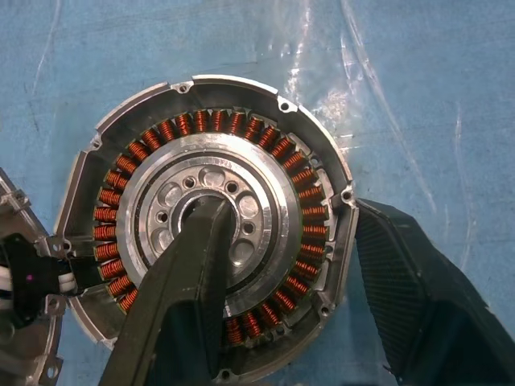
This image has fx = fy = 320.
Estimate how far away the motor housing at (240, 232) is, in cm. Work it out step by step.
True size ≈ 9.5 cm
Opposite edges: (69, 178), (347, 266)
Size in the image = √((347 - 69)² + (266 - 178)²) = 292 px
Depth = focal length × true size / size in the image = 320 × 9.5 / 292 = 10.4 cm
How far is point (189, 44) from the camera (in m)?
0.139
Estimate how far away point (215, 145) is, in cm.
10.7
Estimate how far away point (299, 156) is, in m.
0.104
